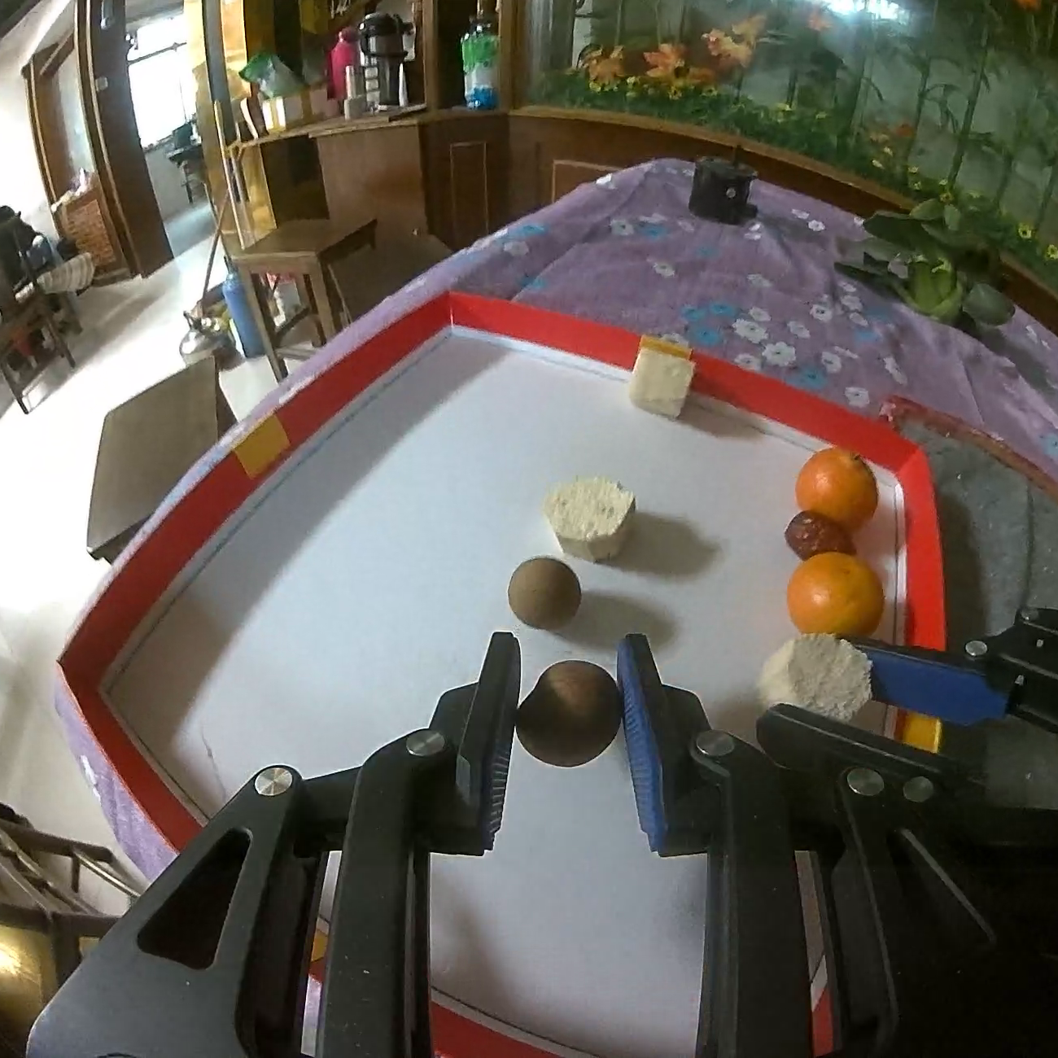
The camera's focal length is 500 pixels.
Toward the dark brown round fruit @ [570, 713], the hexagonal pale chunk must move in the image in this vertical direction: down.
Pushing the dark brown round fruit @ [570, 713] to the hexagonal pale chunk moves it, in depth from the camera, farther
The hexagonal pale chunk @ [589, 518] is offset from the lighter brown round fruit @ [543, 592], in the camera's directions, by 1.4 cm right, 2.1 cm up and 2.1 cm forward.
